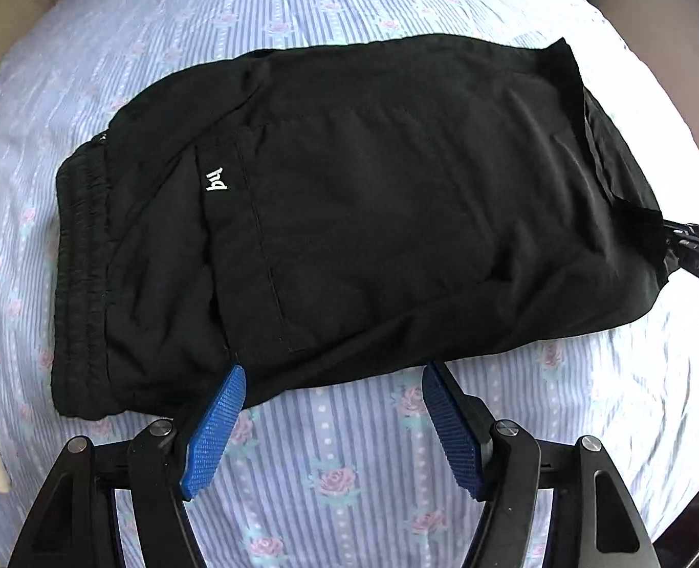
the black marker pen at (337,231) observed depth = black marker pen not visible
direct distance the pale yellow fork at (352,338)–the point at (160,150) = not in view
measured depth of the black pants at (363,215) = 16.9 cm
